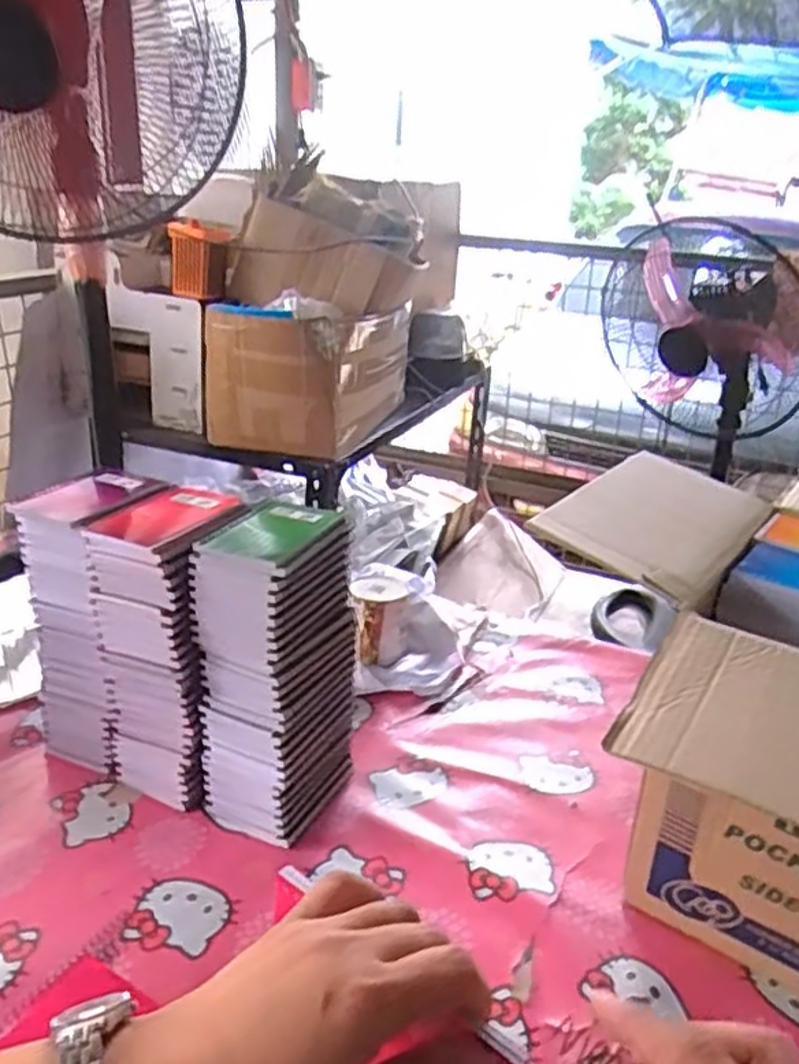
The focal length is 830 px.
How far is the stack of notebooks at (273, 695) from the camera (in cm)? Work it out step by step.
Edges: (267, 503), (284, 846)
True size ≈ 32.5 cm
Apparent size = sqrt((284 - 267)^2 + (846 - 503)^2) = 343 px
Distance from the camera = focal length * true size / apparent size = 830 * 32.5 / 343 = 78.6 cm
